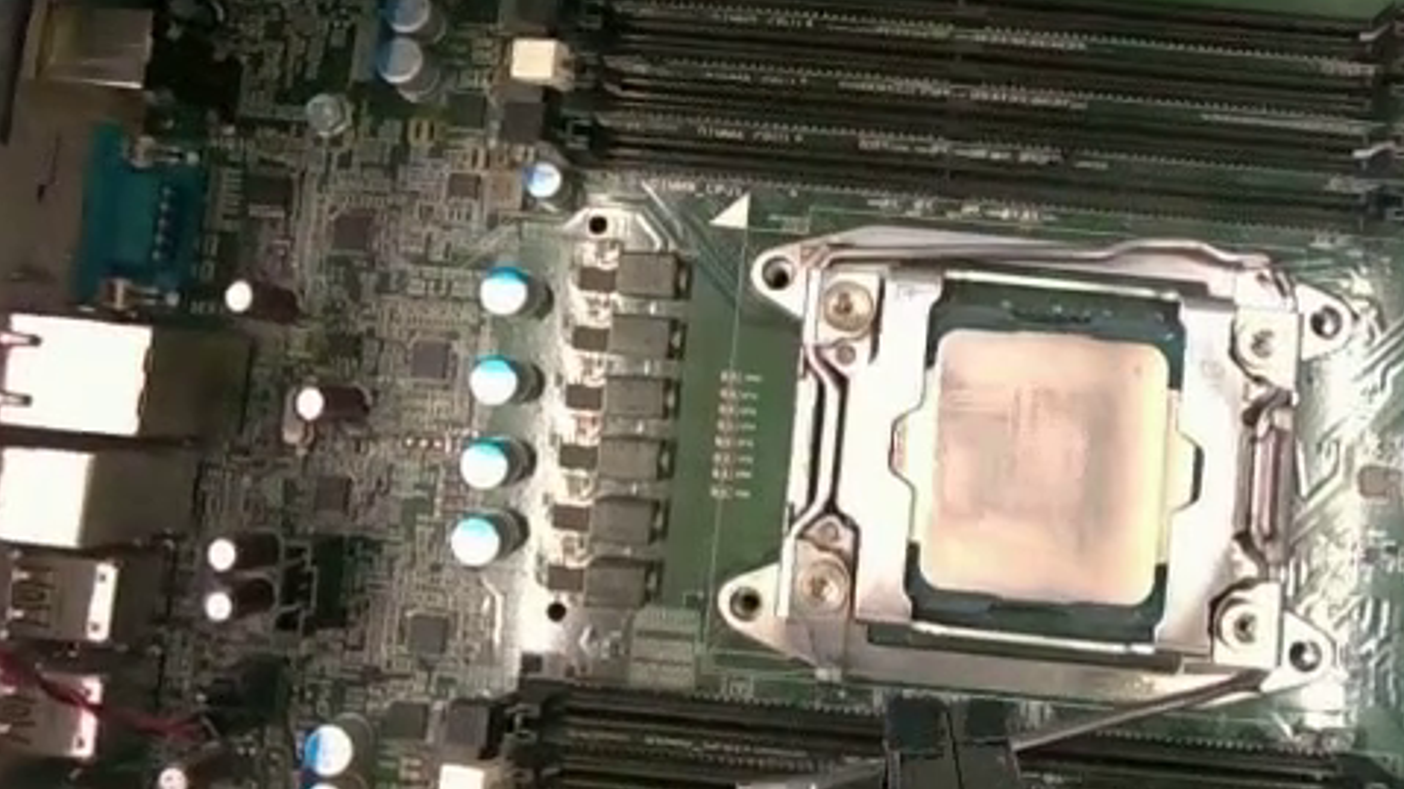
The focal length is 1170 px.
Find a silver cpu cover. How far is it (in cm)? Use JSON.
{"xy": [1044, 429], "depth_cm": 19.0}
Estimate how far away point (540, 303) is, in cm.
20.0
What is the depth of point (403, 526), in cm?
19.7
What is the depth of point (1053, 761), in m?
0.190
